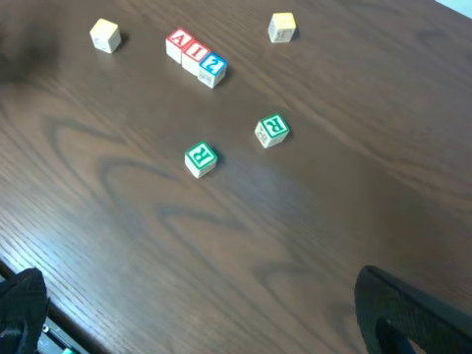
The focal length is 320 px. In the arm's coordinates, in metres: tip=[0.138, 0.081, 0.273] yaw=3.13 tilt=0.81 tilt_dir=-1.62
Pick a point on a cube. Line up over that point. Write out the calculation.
Cube: pixel (177, 44)
Going straight down, the gripper lands at: (186, 299)
Gap right in the picture ~ -0.018 m
Gap up in the picture ~ 0.331 m
Picture right, in the arm's axes = (cos(yaw), sin(yaw)) = (cos(3.13), sin(3.13)) = (-1.000, 0.012)
Picture up, in the arm's axes = (-sin(yaw), cos(yaw)) = (-0.012, -1.000)
Move = gap right * picture right + gap up * picture up = -0.018 * (-1.000, 0.012) + 0.331 * (-0.012, -1.000) = (0.014, -0.331) m
New position = tip + move = (0.138, 0.081) + (0.014, -0.331) = (0.152, -0.250) m
Length of the move = sqrt(0.014**2 + (-0.331)**2) = 0.331 m
Lined up before the move (within 0.02 m)? 0.331 >= 0.02, so no
